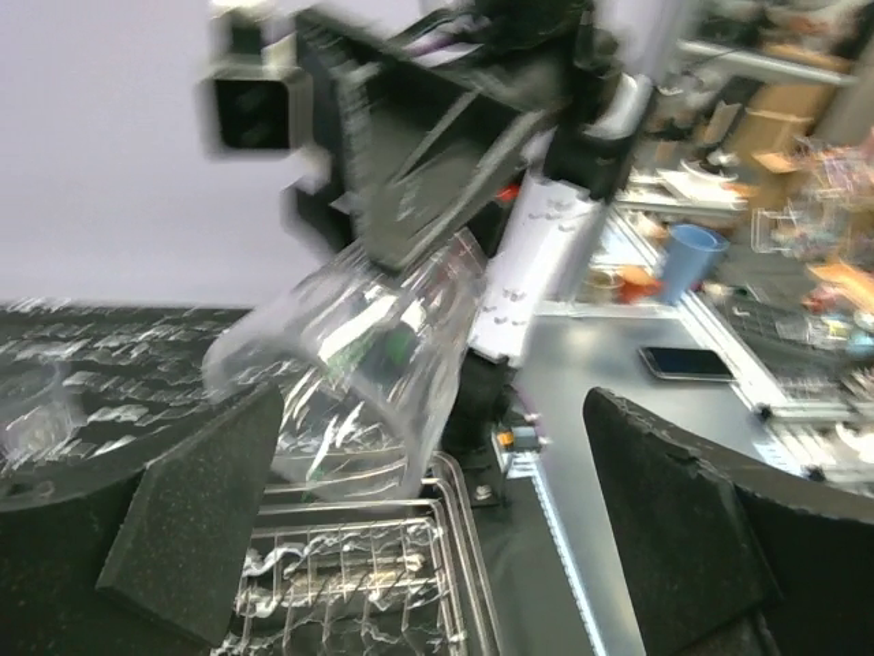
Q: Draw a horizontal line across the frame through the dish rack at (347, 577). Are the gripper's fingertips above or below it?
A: The gripper's fingertips appear above the dish rack at (347, 577) in the frame.
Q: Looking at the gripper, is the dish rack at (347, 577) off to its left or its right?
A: Looks like left.
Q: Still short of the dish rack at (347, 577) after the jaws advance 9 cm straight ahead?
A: No
